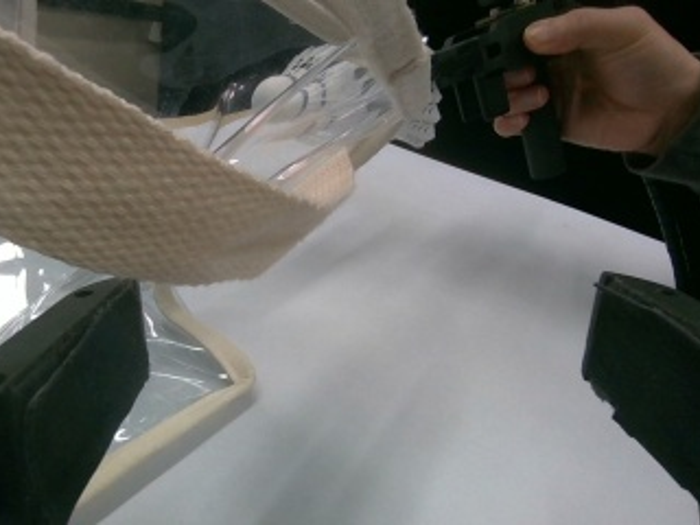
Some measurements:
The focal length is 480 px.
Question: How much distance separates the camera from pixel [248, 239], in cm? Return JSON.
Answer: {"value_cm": 8}

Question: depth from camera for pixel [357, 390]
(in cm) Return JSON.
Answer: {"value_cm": 22}

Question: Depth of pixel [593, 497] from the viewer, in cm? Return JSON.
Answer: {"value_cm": 20}

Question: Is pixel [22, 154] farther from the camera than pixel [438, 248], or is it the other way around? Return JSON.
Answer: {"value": "pixel [438, 248]"}

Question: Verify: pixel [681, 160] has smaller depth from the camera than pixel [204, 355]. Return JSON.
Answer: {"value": false}

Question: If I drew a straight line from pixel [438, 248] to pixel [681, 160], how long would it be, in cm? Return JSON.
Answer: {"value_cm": 17}

